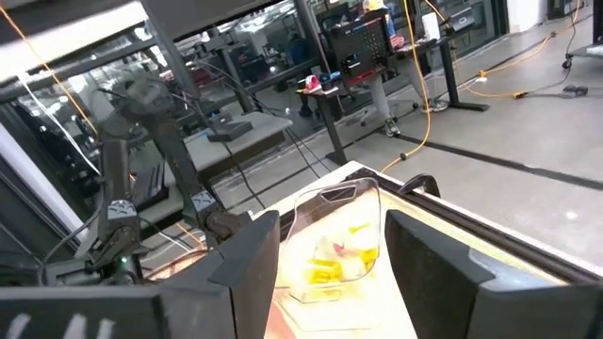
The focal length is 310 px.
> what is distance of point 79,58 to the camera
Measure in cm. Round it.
295 cm
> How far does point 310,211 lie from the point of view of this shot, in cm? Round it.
63 cm
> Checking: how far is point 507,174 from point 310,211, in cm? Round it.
182 cm
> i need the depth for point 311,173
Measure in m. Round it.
2.95 m
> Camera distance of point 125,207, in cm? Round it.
51 cm
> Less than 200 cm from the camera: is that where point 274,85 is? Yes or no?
No
